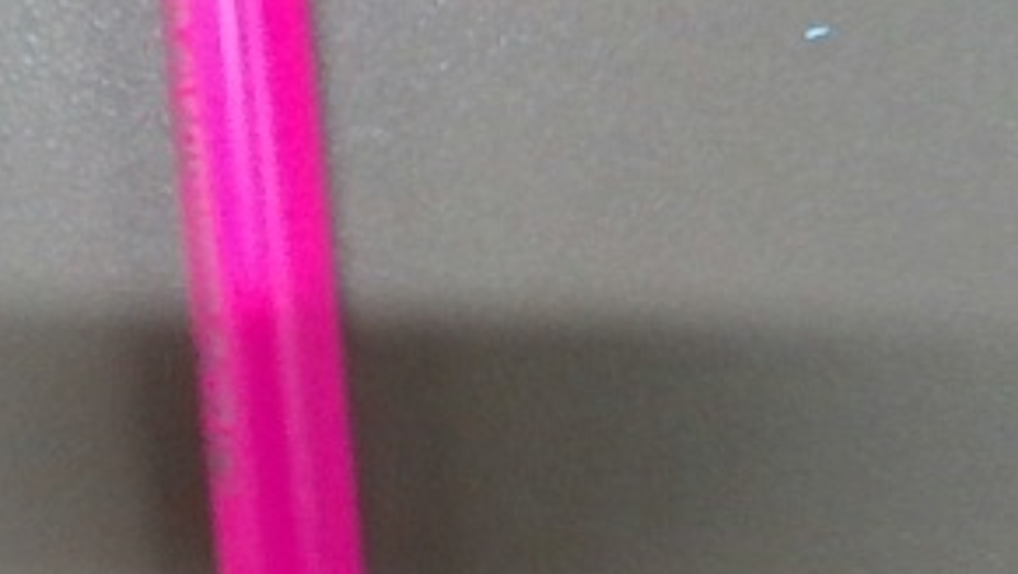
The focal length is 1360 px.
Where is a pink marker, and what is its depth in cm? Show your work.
Location: (264, 341)
Edge pixels: (197, 352), (343, 337)
Size in the image = √((343 − 197)² + (352 − 337)²) = 147 px
True size ≈ 1.5 cm
Depth = focal length × true size ÷ size in the image = 1360 × 1.5 ÷ 147 = 13.9 cm
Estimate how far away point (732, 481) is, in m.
0.15
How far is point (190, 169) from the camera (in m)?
0.14
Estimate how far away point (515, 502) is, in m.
0.15
